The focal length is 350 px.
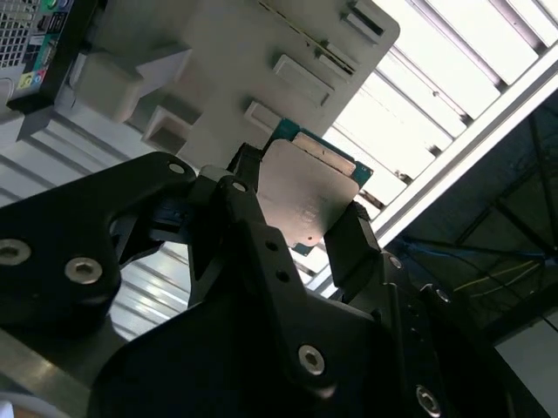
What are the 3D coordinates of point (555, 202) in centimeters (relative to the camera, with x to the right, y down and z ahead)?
(98.2, -1.4, 120.5)

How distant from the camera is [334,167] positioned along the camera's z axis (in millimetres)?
143

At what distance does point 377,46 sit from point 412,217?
183 mm

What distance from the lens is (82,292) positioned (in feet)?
0.193

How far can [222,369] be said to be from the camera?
63mm

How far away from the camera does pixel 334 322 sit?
3.25 inches

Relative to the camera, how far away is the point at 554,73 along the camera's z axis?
0.304 m

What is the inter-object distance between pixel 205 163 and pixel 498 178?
1.219 metres

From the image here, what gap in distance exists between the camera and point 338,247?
5.68 inches

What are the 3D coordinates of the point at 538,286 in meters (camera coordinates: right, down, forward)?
(1.087, 0.336, 1.422)

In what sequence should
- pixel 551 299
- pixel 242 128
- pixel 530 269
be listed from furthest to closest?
pixel 530 269
pixel 551 299
pixel 242 128

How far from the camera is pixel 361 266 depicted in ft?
0.424

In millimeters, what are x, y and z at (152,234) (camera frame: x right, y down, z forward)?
(-37, 8, 102)

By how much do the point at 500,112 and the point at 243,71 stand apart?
24.3 cm

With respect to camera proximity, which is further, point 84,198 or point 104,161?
point 104,161

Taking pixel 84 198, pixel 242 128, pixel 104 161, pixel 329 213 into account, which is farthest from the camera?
pixel 104 161

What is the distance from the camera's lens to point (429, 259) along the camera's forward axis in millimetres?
1349

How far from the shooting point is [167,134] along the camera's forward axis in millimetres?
326

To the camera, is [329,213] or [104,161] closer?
[329,213]

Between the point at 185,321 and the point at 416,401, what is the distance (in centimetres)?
4.7

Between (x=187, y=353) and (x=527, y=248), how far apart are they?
5.338ft

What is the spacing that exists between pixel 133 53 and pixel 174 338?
12.07 inches

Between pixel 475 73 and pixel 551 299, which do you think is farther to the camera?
pixel 551 299
